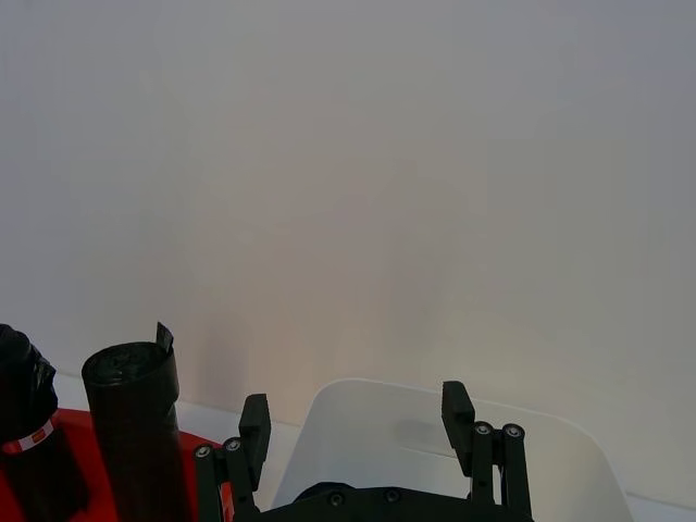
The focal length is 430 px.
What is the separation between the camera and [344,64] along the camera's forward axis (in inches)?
10.49

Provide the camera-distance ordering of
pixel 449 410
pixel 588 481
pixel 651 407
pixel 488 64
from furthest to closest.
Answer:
1. pixel 651 407
2. pixel 588 481
3. pixel 488 64
4. pixel 449 410

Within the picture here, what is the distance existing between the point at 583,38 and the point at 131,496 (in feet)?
1.26

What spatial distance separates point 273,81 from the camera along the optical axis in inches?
11.00

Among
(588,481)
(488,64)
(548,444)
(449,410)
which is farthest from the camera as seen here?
(548,444)

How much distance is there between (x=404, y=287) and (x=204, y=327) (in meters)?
0.19

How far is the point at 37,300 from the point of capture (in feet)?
1.36

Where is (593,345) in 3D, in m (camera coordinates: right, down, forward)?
(0.185, 0.063, 0.319)

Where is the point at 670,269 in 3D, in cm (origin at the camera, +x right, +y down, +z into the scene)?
(21.5, 0.5, 28.1)

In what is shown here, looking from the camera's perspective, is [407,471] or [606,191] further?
[407,471]

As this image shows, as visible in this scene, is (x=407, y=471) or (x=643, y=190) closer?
(x=643, y=190)

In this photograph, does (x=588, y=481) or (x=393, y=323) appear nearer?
(x=588, y=481)

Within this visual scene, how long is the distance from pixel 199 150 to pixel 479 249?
214 millimetres

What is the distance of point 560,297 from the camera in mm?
306

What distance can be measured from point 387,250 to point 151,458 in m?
0.20

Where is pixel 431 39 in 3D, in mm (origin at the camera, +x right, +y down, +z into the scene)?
(50, -131, 250)

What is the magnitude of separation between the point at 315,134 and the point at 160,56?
11.8 cm

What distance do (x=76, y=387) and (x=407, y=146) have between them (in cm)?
41.0

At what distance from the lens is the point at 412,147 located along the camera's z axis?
0.28 meters

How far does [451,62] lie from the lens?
25.3 cm

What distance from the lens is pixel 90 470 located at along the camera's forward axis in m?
0.33

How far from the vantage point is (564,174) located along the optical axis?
268 mm

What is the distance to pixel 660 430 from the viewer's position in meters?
0.34
